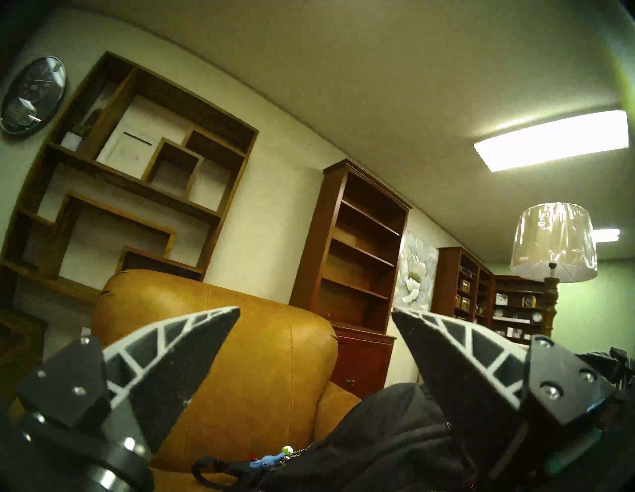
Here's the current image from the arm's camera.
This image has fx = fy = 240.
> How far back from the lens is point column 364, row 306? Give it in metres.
Point column 364, row 306 sits about 2.449 metres away.
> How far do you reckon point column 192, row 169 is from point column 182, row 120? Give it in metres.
About 0.401 metres apart.
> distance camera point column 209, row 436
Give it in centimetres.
50.7 centimetres.
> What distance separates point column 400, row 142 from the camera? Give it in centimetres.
It's about 209.2 centimetres away.
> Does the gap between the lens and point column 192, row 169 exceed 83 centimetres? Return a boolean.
True
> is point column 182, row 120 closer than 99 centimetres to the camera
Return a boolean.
False
